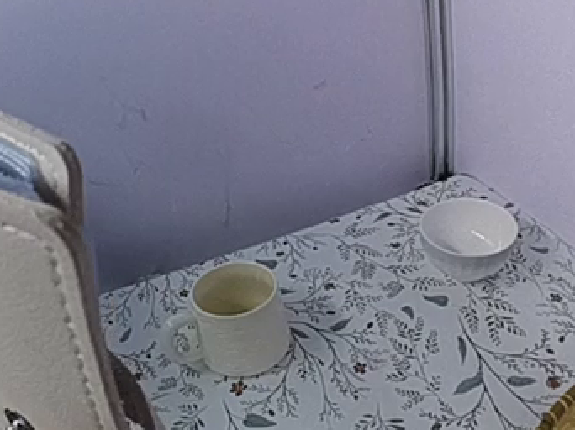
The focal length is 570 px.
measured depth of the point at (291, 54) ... 74.7cm
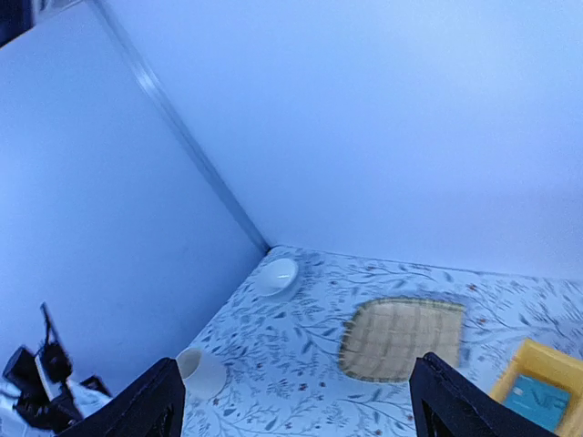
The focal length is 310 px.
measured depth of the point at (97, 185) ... 66.9cm
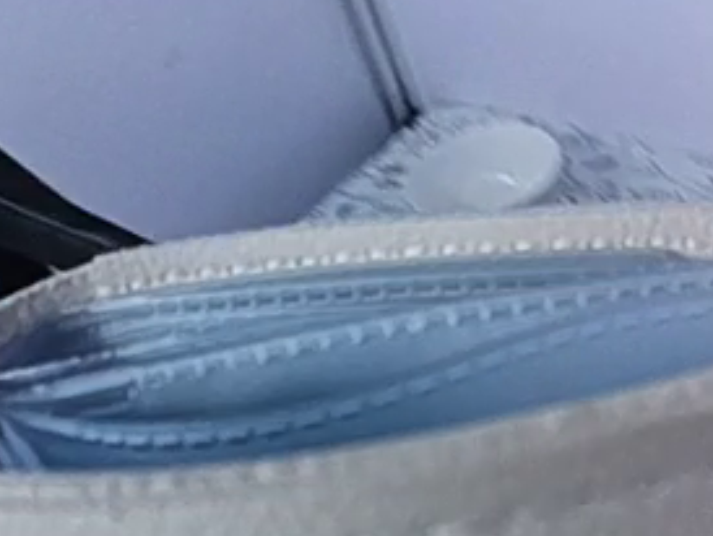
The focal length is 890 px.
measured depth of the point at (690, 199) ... 63.8cm
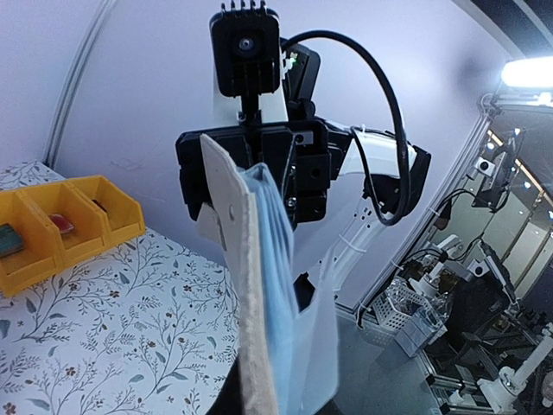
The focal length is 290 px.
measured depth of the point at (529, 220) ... 314.8cm
